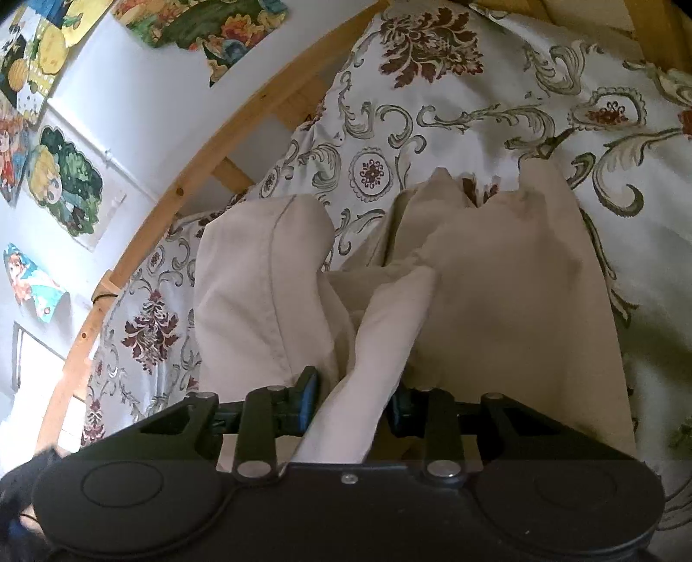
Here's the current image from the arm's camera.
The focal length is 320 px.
Q1. Under 70 centimetres from the camera, the spot at (315,94)? Reply YES or NO.
A1. YES

Q2. I want to know how far the floral bedspread located at (454,108) is from the camera. I need it in centimeters. Digits only.
A2. 29.3

Q3. Can you tell how far the spot at (161,160) is from the camera, in centimeters? Digits only.
A3. 62.9

Q4. Distance of the spot at (136,251) from the lens, in centimeters? Digits only.
A4. 70.7

Q5. Please report the distance between the lens and the spot at (138,294). I need it in centimeters. Digits only.
A5. 61.6

Q6. What's the depth to the spot at (91,182), in centimeters? Digits only.
A6. 61.0

